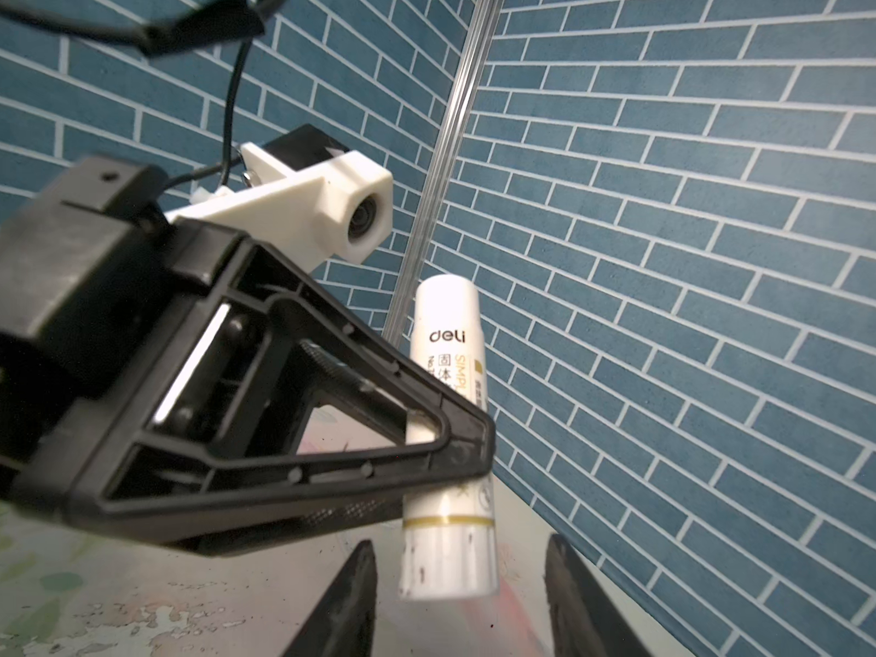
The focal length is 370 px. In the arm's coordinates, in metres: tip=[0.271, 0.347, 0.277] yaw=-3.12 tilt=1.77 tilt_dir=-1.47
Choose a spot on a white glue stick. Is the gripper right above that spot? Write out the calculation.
White glue stick: pixel (449, 564)
Spot straight below the gripper: (452, 556)
Error right in the image ≈ -0.002 m
Error up in the image ≈ -0.006 m
Image right, in the arm's axes = (cos(yaw), sin(yaw)) = (cos(-3.12), sin(-3.12)) = (-1.000, -0.022)
Image up, in the arm's axes = (-sin(yaw), cos(yaw)) = (0.022, -1.000)
Move = error right × image right + error up × image up = -0.002 × (-1.000, -0.022) + (-0.006) × (0.022, -1.000) = (0.002, 0.006) m
New position = tip + move = (0.271, 0.347) + (0.002, 0.006) = (0.273, 0.353) m
Distance to move = √(0.002² + 0.006²) = 0.006 m
Lined up (within 0.02 m)? 0.006 < 0.02, so yes
